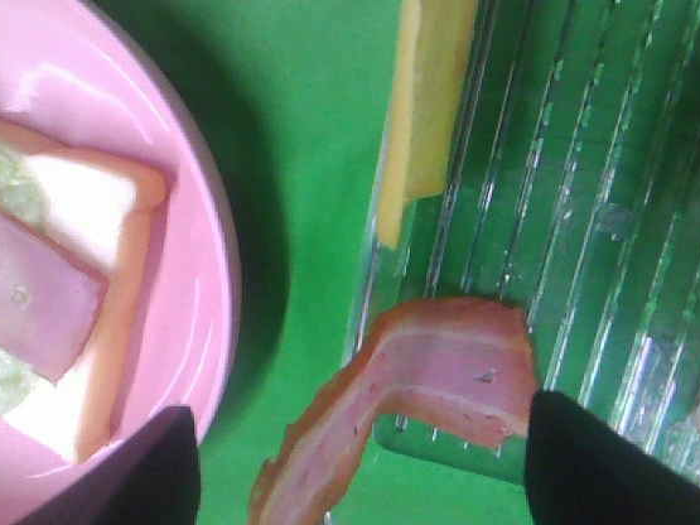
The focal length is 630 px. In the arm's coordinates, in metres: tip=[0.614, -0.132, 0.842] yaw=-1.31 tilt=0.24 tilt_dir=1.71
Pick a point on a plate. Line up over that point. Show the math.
Plate: at (47, 66)
Spot straight below the gripper: (414, 282)
Error right in the picture ≈ -0.127 m
Error up in the picture ≈ 0.065 m
Picture right, in the arm's axes = (cos(yaw), sin(yaw)) = (cos(-1.31), sin(-1.31)) = (0.258, -0.966)
Picture up, in the arm's axes = (-sin(yaw), cos(yaw)) = (0.966, 0.258)
Move = error right × picture right + error up × picture up = -0.127 × (0.258, -0.966) + 0.065 × (0.966, 0.258) = (0.030, 0.139) m
New position = tip + move = (0.614, -0.132) + (0.030, 0.139) = (0.644, 0.007) m
Length of the move = √(0.030² + 0.139²) = 0.142 m
Lined up to begin with (within 0.02 m)? 0.142 ≥ 0.02, so no
